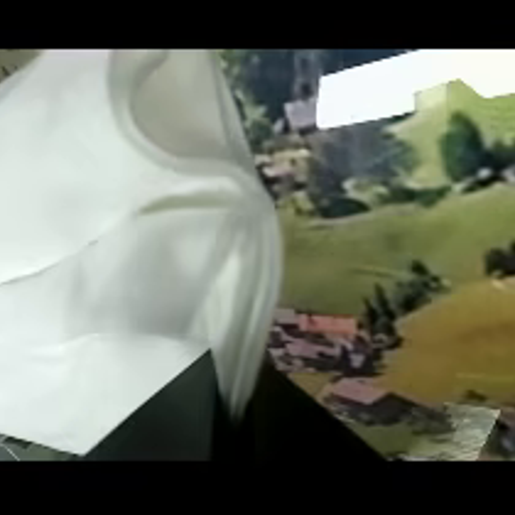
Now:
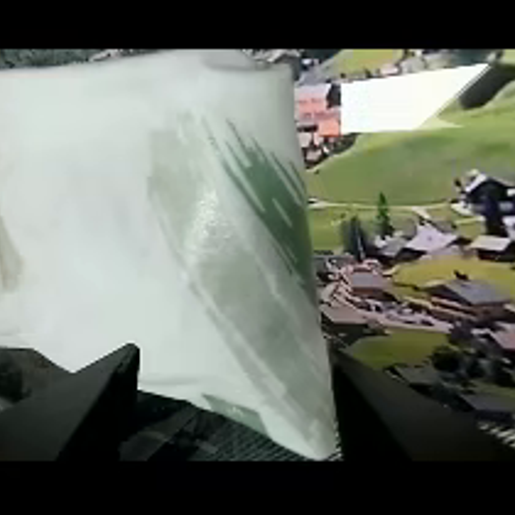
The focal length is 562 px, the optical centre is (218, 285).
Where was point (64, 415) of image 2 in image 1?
on the gripper
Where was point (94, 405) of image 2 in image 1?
on the gripper
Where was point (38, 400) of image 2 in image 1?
on the gripper
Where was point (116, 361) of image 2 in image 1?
on the gripper
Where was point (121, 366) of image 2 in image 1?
on the gripper
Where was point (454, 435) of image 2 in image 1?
on the gripper
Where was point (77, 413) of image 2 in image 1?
on the gripper
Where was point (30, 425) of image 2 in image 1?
on the gripper
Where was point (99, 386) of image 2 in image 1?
on the gripper
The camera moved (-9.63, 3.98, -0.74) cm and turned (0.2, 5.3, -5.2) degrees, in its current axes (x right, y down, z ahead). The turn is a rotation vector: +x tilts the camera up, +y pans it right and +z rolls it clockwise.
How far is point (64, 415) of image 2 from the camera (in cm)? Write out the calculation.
Match in image 1: it moves with the camera, so can't triangulate
Depth by eye ~ 11.5 cm
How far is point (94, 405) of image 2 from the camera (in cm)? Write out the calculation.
Match in image 1: it moves with the camera, so can't triangulate
Depth by eye ~ 12.4 cm
